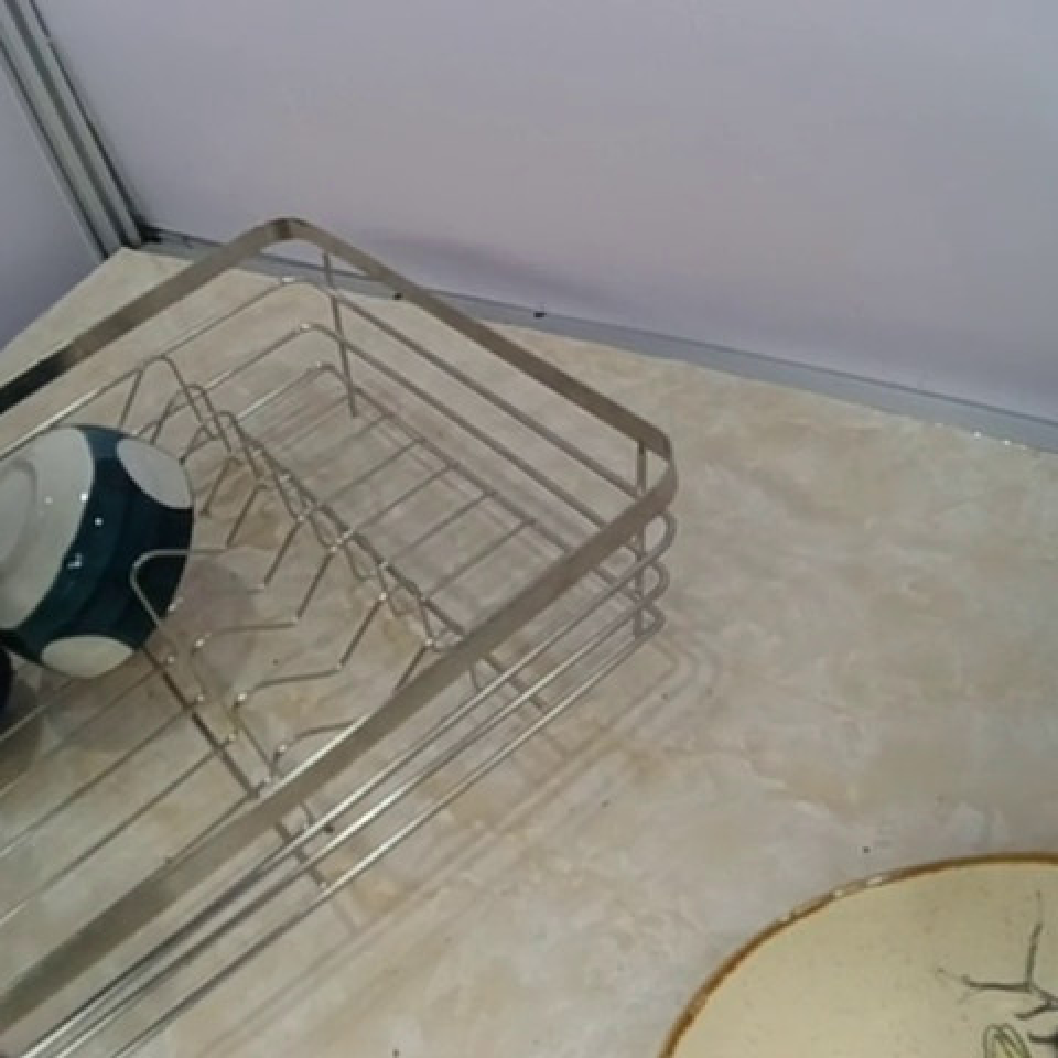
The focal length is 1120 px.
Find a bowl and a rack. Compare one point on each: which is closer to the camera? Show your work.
Bowl: pixel (84, 501), depth ~ 44.7 cm
Rack: pixel (433, 519), depth ~ 55.8 cm
Compare the depths: 44.7 < 55.8
Closer to the camera: bowl
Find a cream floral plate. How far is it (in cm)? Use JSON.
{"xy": [1006, 957], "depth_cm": 30.1}
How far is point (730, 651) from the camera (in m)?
0.47
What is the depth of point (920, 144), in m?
0.46
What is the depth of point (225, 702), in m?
0.51
